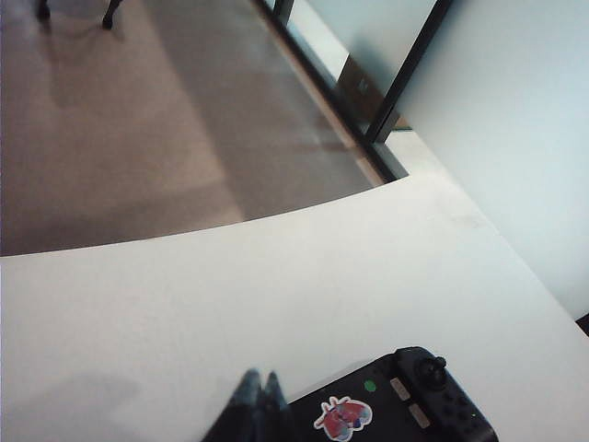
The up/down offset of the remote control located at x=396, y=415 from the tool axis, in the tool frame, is 24cm down.
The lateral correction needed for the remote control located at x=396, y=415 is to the right.
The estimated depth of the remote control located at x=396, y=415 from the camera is 36cm.
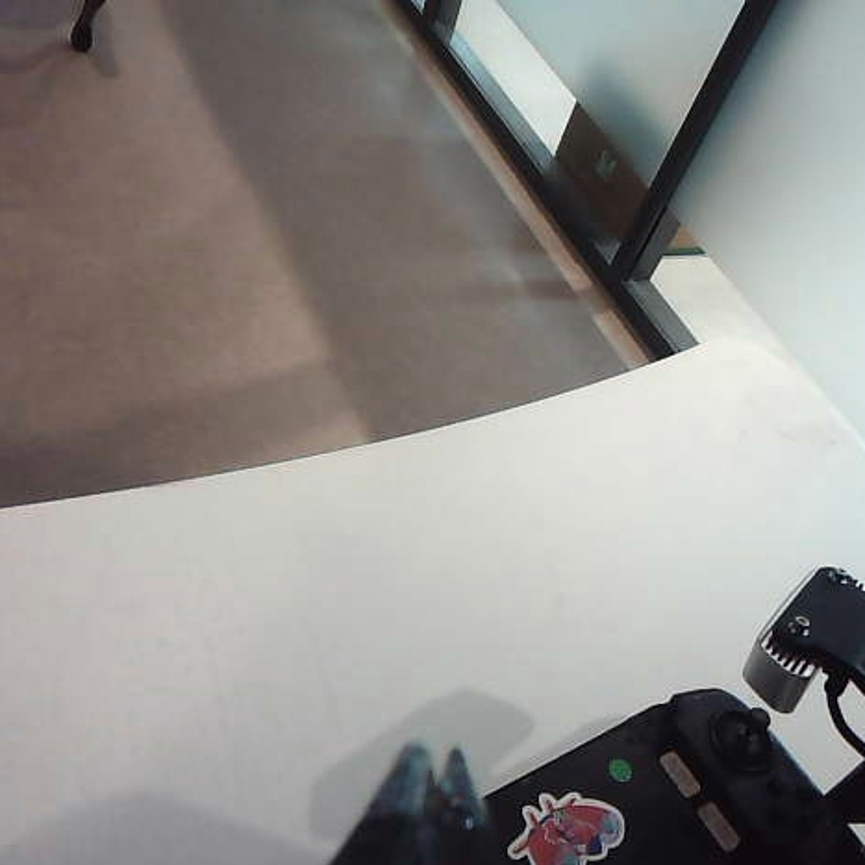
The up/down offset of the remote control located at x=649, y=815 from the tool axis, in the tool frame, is 23cm down.
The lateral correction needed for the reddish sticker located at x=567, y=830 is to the right.
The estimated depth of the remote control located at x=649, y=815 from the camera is 36cm.
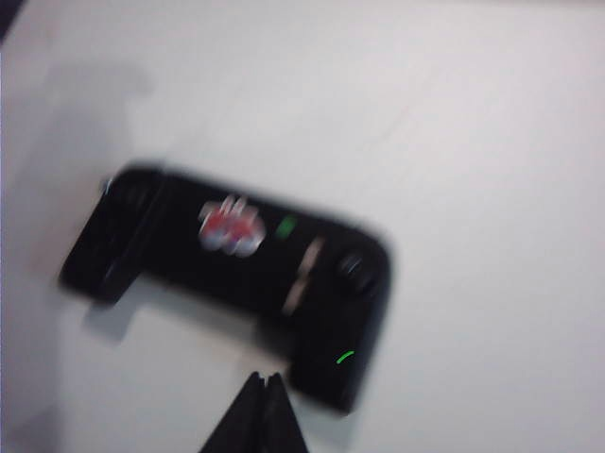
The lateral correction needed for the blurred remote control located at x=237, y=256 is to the left.
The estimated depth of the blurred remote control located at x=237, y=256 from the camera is 28cm.
